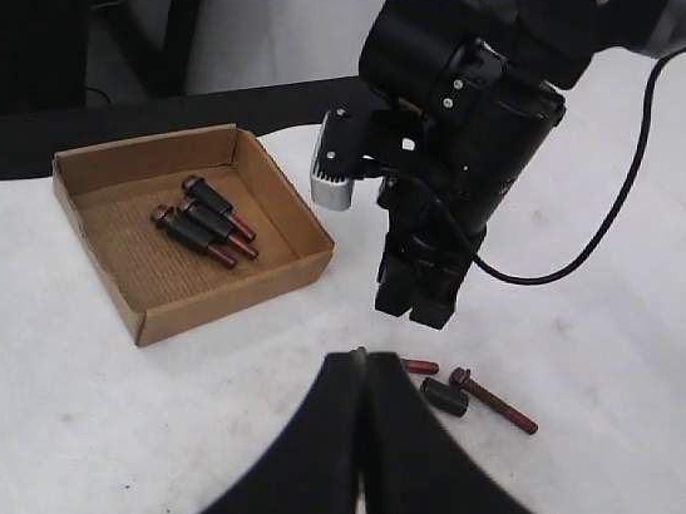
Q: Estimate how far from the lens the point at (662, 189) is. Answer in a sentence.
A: The distance between the lens and the point at (662, 189) is 0.797 m.
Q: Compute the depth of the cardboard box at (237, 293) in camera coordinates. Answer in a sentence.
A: Seen from the camera, the cardboard box at (237, 293) lies at a depth of 0.438 m.
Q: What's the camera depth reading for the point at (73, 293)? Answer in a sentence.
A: In this image, the depth of the point at (73, 293) is roughly 0.426 m.
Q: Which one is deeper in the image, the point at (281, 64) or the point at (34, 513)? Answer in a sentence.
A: In this photo, of the point at (34, 513) and the point at (281, 64), the more distant one is the point at (281, 64).
